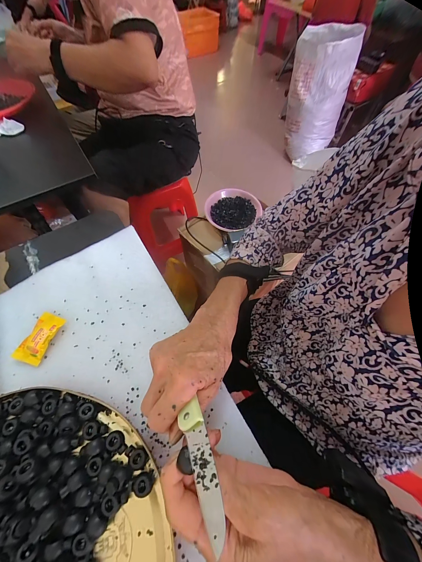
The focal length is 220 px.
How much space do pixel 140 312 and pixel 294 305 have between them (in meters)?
0.222

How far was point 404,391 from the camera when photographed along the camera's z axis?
0.665 feet

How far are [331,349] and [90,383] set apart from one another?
0.295 meters

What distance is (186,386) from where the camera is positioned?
0.626ft

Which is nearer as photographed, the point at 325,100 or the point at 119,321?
the point at 119,321

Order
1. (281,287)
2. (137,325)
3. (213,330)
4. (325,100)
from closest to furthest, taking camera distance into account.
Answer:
(213,330)
(137,325)
(281,287)
(325,100)

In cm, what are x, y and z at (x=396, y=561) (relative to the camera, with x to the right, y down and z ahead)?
(14.7, 22.2, 17.3)

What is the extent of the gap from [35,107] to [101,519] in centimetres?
87.6

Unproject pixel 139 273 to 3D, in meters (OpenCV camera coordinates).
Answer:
(-0.105, -0.011, 0.320)

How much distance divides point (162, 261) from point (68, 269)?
92.2 centimetres

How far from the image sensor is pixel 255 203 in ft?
2.488

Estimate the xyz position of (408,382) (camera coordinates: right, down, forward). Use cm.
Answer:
(17.8, 9.2, 19.7)

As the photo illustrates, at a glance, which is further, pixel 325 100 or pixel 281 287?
pixel 325 100

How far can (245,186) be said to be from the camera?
193.5 cm

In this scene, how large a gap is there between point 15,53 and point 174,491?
0.864 metres

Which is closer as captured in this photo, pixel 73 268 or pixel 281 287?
pixel 73 268

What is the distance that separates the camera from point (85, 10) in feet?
1.745

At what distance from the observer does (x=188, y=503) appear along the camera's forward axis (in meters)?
0.161

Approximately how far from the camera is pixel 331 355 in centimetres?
27.2

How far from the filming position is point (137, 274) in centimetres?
32.0

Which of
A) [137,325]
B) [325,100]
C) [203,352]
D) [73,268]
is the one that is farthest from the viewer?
[325,100]

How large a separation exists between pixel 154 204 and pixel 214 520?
38.12 inches

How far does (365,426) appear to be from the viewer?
0.278m
